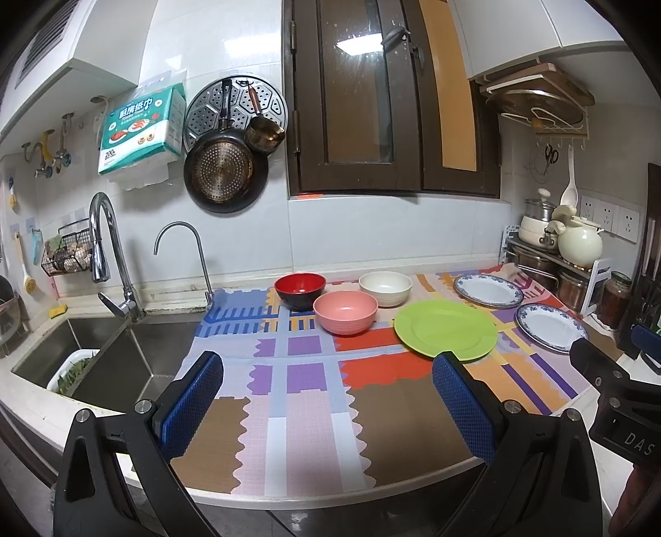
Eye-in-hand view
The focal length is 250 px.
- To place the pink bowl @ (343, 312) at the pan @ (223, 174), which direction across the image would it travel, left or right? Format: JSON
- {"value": "left"}
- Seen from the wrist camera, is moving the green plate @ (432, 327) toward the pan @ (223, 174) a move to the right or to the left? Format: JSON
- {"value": "left"}
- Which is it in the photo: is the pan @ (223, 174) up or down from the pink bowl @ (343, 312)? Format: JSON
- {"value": "up"}
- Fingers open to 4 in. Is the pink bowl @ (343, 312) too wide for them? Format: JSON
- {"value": true}
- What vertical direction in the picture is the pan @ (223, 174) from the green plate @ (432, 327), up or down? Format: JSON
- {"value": "up"}
